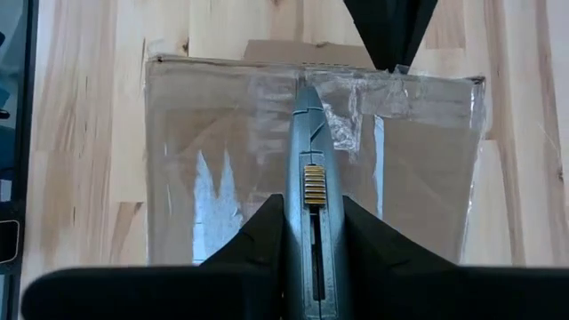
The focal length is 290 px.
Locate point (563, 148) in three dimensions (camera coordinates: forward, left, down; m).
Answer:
(0.297, -0.292, -0.013)

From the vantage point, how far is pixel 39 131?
337mm

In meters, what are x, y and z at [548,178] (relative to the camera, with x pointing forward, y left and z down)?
(0.295, -0.275, 0.018)

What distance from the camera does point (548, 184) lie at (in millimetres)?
294

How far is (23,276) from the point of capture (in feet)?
1.062

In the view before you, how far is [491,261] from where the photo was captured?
29.1 centimetres

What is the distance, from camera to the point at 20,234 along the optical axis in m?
0.323

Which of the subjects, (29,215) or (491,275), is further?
(29,215)

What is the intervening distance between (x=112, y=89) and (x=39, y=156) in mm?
116

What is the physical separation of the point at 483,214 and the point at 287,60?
26.7cm

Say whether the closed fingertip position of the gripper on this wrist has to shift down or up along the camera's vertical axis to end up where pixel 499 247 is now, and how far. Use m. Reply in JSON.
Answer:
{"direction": "down", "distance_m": 0.070}

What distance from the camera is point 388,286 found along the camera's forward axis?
58mm

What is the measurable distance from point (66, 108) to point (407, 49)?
0.373 m

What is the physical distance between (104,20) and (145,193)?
21.7cm

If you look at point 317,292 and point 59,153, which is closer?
point 317,292

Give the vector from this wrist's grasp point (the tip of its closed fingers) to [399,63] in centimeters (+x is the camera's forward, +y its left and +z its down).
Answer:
(4.7, -5.3, -7.2)

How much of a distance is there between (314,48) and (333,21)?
3.9cm

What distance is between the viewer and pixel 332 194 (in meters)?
0.087

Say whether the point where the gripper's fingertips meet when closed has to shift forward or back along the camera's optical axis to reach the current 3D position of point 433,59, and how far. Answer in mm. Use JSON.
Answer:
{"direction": "forward", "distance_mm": 205}

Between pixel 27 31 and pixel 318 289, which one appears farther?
pixel 27 31

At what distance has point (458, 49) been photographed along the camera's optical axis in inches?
12.35

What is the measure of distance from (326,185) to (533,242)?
0.323 meters

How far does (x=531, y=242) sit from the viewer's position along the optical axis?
0.950ft

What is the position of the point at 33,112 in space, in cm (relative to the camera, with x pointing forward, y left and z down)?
(33.9, 29.7, -5.8)

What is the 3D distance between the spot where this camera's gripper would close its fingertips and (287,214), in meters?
0.026

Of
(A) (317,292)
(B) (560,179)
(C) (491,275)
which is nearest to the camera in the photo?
(C) (491,275)

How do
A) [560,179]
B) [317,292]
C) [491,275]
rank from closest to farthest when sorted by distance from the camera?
1. [491,275]
2. [317,292]
3. [560,179]
